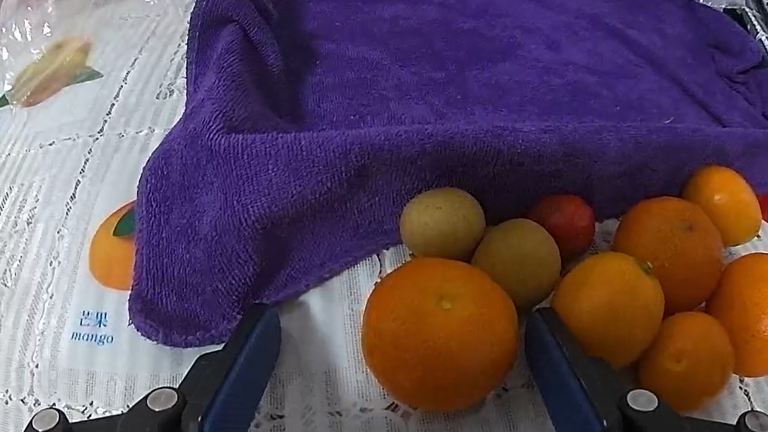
the big orange at (440, 327) vs the purple cloth nearer ... big orange
object width the big orange at (440, 327) (inches) ... 1.5
